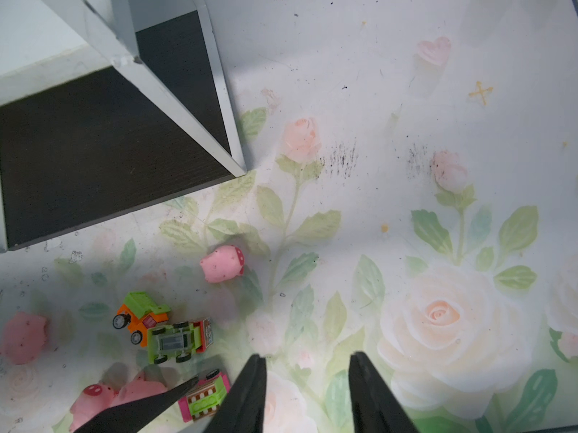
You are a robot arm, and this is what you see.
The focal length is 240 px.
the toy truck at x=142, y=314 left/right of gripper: left
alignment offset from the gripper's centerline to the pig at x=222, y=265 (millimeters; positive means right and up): [-78, -54]
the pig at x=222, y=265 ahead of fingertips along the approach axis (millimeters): 134
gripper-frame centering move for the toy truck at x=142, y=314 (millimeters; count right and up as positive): [-158, -96]
